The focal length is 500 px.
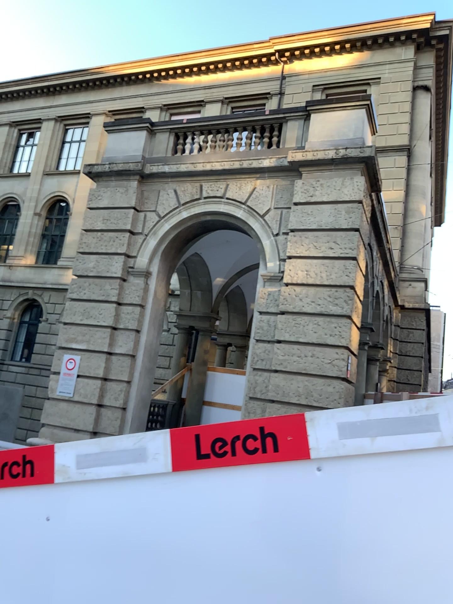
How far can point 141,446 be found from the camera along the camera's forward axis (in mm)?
1841

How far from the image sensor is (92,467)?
6.21 feet

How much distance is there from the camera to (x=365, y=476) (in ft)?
5.18

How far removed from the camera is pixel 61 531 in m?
1.90

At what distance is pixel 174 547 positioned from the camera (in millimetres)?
1732

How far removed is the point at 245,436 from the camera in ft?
5.64

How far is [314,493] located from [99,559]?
0.83 metres

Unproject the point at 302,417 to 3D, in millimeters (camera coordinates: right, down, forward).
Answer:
(253, 405, 1669)

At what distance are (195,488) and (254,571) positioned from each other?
0.32m

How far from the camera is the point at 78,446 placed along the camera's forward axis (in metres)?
1.94

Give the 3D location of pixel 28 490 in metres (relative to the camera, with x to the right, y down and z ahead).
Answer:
(-0.78, 0.77, 1.98)

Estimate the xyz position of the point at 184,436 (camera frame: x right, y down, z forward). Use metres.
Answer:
(-0.15, 0.51, 1.81)

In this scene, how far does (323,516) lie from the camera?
1.60m

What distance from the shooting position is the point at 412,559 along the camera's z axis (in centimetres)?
148

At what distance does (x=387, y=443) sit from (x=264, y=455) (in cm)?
40
